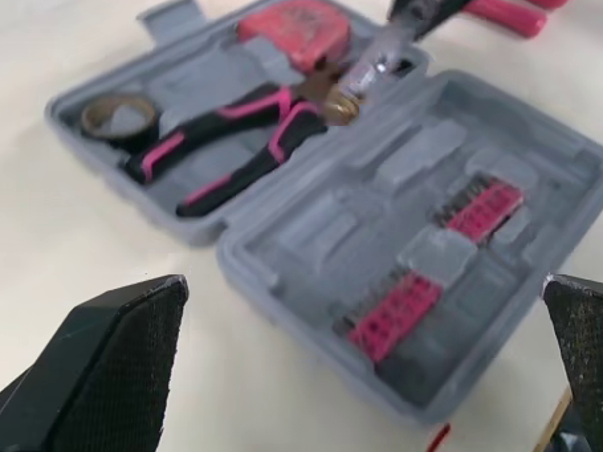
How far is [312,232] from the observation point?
0.254 meters

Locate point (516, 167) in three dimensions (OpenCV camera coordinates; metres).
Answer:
(0.115, -0.031, 0.278)

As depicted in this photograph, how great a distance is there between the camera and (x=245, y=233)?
0.779ft

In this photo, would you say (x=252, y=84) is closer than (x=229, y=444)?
No

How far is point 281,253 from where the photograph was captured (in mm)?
245

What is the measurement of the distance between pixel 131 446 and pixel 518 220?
0.758 feet

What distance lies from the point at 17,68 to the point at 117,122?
95mm

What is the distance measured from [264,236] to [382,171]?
7.4 centimetres

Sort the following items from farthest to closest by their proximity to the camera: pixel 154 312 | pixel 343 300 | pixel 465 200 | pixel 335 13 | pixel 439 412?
pixel 335 13, pixel 465 200, pixel 343 300, pixel 439 412, pixel 154 312

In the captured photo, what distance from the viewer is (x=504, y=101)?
310mm

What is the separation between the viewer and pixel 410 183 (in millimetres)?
274

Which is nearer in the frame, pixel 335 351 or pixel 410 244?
pixel 335 351

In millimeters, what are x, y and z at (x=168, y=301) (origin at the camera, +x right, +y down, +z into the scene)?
(-23, 14, 93)

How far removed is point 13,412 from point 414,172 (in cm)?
24.0

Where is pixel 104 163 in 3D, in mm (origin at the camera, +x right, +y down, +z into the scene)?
(-98, -31, 264)

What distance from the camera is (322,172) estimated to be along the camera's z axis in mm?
265

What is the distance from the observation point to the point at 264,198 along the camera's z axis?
25.3cm

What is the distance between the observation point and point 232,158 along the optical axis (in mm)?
281

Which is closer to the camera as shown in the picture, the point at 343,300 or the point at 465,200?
the point at 343,300

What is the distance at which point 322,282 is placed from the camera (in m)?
0.239

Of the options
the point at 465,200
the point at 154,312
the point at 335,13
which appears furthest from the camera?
the point at 335,13

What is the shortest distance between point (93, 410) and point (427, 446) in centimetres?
17.3

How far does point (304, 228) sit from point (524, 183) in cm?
11.9
